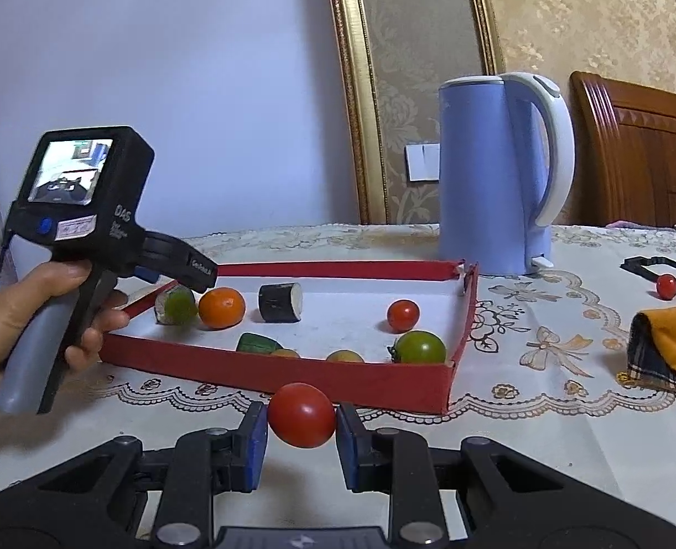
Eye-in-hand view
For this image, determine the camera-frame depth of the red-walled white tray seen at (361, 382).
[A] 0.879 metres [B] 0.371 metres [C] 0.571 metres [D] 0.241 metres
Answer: D
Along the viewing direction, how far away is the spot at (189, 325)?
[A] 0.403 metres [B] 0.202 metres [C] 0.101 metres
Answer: A
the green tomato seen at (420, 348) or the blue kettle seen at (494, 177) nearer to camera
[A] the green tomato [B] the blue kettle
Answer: A
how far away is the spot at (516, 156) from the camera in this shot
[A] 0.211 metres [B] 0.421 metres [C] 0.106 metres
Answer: B
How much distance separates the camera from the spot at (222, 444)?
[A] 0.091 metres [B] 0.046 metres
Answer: A
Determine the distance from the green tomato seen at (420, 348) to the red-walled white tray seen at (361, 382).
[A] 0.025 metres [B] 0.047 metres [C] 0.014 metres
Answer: B
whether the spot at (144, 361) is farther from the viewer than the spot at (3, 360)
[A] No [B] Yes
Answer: B
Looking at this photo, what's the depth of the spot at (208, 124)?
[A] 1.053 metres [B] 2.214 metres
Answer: A
